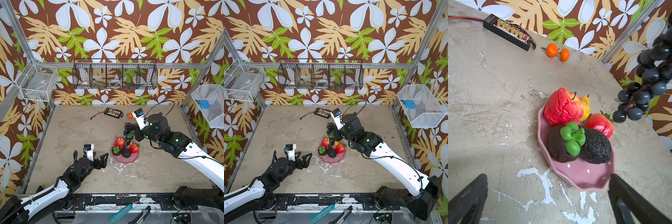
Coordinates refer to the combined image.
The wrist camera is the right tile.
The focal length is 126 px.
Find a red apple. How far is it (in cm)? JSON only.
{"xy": [561, 106], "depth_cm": 22.2}
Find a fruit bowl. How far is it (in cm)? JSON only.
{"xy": [581, 178], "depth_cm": 22.8}
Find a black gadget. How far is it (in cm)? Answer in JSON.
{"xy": [509, 32], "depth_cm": 39.0}
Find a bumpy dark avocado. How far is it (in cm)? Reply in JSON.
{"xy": [596, 145], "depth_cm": 21.9}
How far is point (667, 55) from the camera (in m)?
0.132
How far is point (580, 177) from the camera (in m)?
0.228
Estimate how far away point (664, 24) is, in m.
0.599
